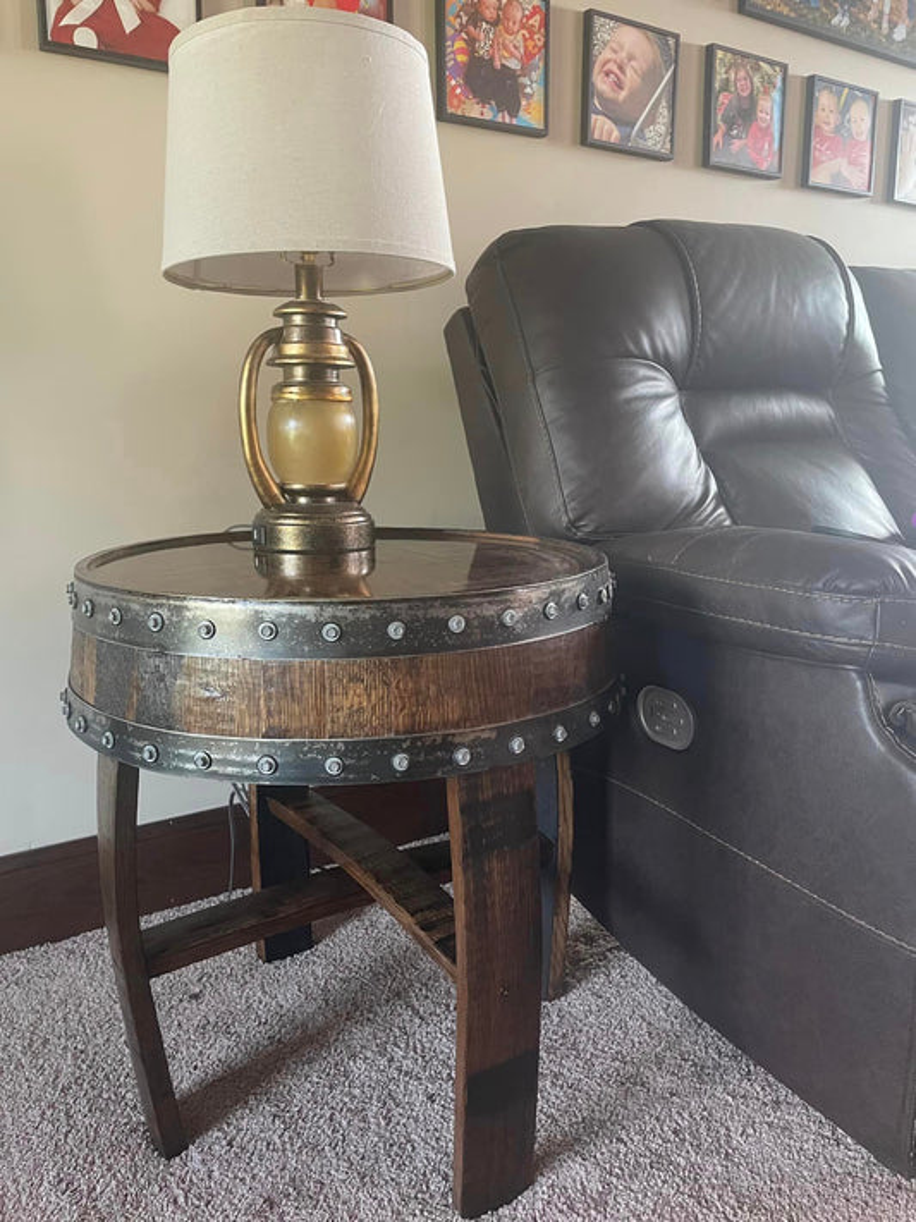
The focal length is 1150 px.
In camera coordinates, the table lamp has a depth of 3.9 ft.
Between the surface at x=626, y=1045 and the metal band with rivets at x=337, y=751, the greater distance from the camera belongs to the surface at x=626, y=1045.
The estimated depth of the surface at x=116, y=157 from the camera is 5.5 ft.
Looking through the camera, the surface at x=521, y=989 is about 4.0 ft away.
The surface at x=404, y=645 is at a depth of 3.6 ft.
